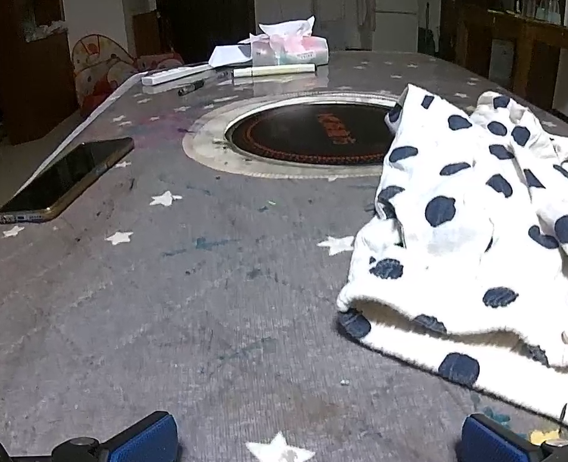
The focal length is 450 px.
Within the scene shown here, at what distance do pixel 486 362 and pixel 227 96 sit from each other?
0.555m

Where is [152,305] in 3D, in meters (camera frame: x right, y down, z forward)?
(-0.071, 0.038, 0.229)

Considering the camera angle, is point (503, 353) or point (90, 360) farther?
point (90, 360)

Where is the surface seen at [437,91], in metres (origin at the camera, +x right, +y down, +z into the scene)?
(0.227, -0.221, 0.630)

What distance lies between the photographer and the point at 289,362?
18.7cm

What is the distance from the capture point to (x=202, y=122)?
52.4cm

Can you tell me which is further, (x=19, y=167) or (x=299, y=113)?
(x=19, y=167)

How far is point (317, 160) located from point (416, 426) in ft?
0.918

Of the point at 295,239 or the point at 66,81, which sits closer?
the point at 295,239

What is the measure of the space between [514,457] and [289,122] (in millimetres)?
455

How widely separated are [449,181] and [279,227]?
11.1 centimetres

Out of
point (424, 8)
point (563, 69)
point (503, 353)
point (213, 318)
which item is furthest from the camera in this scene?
point (424, 8)

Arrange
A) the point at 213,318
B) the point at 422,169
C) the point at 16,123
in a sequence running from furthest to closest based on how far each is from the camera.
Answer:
the point at 16,123, the point at 422,169, the point at 213,318

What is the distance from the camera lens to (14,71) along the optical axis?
2.967 metres

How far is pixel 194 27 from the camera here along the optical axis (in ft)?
14.273

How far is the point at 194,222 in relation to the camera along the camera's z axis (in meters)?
0.304

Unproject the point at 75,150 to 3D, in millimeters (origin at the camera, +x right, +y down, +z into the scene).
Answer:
(-236, -99, 463)

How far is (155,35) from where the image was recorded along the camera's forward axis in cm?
394.2

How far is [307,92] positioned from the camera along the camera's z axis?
0.628 metres

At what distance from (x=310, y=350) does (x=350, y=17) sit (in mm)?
4804

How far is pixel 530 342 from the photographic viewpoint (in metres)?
0.168

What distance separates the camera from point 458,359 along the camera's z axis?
0.567 feet

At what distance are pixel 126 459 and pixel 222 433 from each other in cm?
6.4
